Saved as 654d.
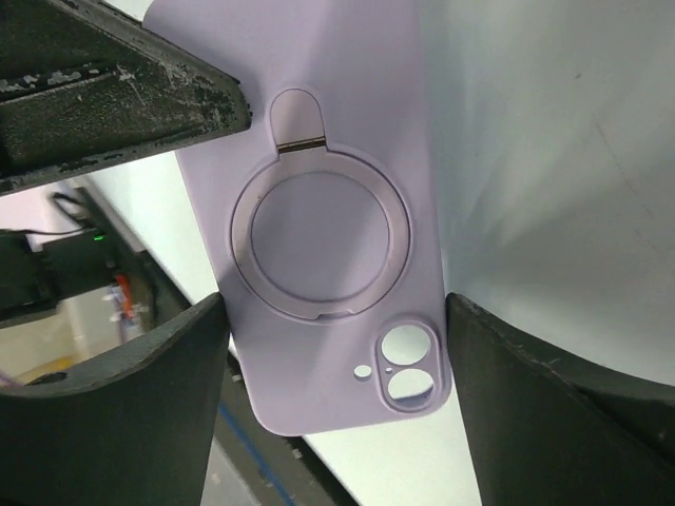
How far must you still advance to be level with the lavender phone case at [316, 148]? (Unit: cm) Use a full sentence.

The forward offset of the lavender phone case at [316, 148] from the gripper's fingertips along the approach axis is 1.4 cm.

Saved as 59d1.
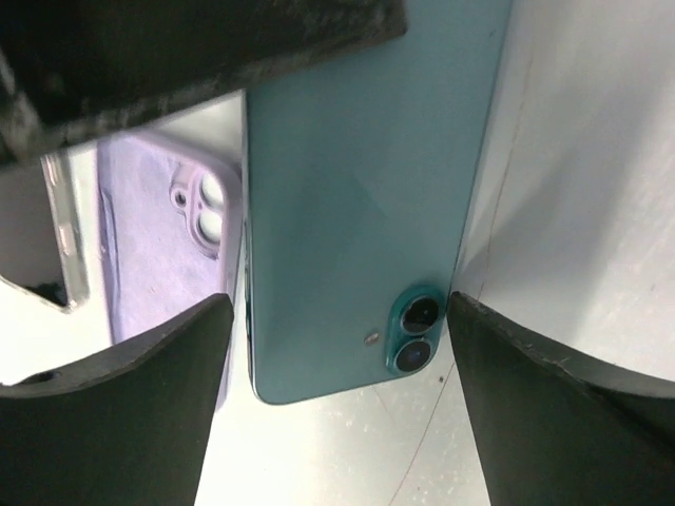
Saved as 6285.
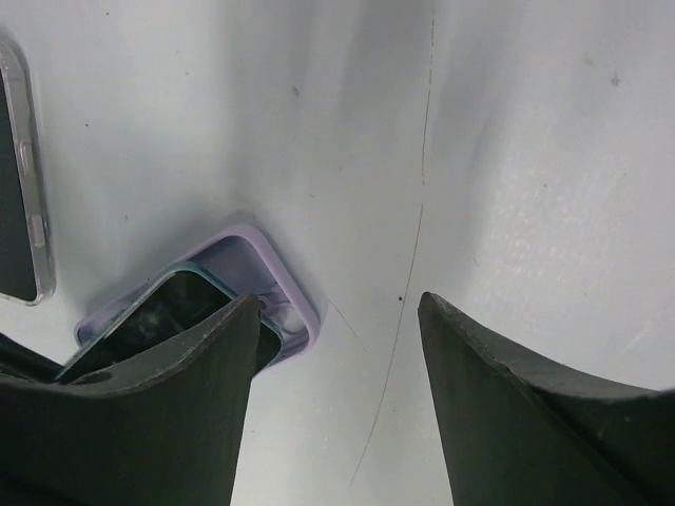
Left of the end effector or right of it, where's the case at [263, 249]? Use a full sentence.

With the gripper as reference, the case at [263, 249] sits to the left.

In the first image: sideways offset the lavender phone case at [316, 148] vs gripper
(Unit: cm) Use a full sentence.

With respect to the gripper tips, the lateral displacement of the lavender phone case at [316, 148] is 0.6 cm left.

